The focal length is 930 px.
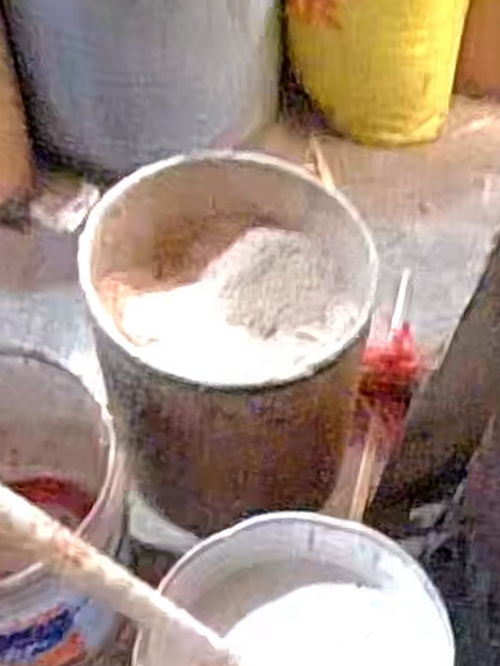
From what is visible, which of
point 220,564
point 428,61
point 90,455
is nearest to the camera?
point 220,564

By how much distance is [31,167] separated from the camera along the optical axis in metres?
1.599

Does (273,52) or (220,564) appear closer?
(220,564)

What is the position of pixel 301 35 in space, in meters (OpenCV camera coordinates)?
(0.090, -0.481, 1.598)

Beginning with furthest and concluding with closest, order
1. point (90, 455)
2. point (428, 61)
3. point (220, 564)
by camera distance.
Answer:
point (428, 61)
point (90, 455)
point (220, 564)

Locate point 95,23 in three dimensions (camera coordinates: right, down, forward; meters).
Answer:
(-0.219, -0.441, 1.440)

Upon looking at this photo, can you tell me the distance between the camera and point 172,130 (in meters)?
1.572

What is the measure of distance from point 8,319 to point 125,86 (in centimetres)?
40.3

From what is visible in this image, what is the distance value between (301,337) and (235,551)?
352 mm

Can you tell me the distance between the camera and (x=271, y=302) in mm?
1207

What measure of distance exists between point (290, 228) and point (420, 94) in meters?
0.525

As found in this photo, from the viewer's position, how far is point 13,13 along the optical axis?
1447 millimetres

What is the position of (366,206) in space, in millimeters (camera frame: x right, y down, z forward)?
(208, -217, 1657)

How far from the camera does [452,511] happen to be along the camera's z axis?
0.925 meters

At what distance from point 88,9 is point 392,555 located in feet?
3.025

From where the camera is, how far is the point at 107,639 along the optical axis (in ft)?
3.692

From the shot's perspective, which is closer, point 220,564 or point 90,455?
point 220,564

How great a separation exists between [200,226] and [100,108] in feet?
1.418

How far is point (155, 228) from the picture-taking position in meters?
1.192

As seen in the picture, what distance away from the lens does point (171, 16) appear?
1431 mm

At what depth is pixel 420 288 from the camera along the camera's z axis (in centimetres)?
155.5

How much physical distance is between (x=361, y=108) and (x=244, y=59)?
9.61 inches
